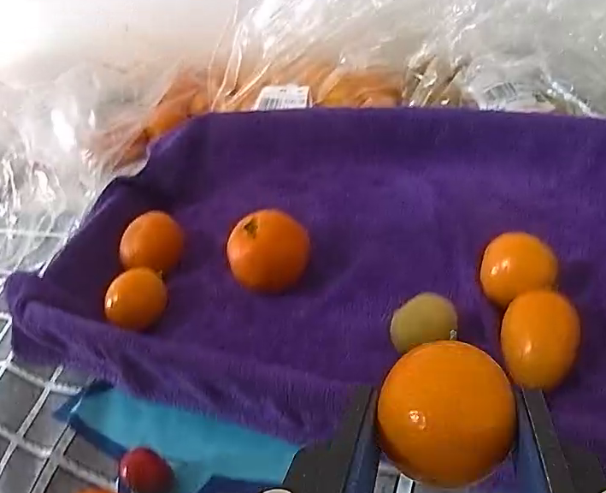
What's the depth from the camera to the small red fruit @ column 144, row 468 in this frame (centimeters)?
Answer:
20 cm
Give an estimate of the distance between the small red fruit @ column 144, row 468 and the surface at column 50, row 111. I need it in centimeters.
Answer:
37 cm
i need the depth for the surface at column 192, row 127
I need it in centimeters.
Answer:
39 cm
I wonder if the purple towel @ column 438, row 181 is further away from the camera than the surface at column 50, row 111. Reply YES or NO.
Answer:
NO
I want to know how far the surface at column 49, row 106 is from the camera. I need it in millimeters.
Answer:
448 mm
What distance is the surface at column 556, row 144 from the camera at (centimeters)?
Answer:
28 cm
